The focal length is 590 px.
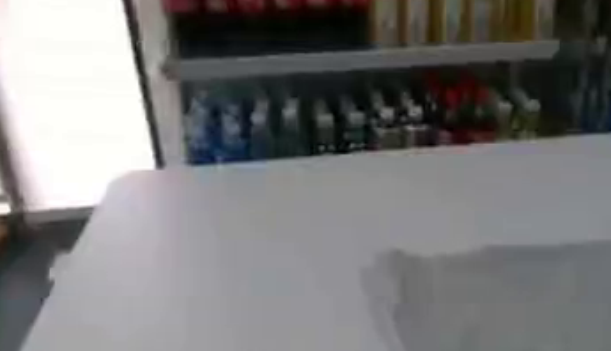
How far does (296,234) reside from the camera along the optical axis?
0.46m

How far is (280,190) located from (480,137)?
97.5 cm

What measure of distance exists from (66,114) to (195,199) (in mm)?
1613

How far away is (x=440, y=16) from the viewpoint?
1.31 meters

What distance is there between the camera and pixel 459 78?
148.5cm

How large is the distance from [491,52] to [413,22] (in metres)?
0.19

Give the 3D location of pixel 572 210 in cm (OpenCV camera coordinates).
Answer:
(22.1, 2.8, 46.3)

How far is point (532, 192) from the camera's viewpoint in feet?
1.62

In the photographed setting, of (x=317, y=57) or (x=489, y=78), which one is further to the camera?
(x=489, y=78)

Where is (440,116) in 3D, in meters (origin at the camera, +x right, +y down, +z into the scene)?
(0.321, -0.140, 1.380)

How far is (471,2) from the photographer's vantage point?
129.5 cm

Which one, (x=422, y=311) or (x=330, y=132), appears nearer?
(x=422, y=311)

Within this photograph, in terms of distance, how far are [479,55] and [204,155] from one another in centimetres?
66.5

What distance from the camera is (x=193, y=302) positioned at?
38.6 centimetres

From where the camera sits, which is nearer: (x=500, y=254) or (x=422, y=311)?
(x=422, y=311)

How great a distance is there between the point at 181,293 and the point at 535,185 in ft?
1.04

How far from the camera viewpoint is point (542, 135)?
1426 mm

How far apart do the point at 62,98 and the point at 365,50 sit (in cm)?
111.5

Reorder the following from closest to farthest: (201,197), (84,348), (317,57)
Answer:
1. (84,348)
2. (201,197)
3. (317,57)

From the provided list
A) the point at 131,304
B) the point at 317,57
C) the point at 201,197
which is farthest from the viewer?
the point at 317,57

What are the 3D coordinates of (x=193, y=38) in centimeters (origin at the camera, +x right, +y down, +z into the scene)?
(-23.5, -29.2, 132.1)

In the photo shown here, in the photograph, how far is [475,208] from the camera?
47.5cm

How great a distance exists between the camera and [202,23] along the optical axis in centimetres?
130.8
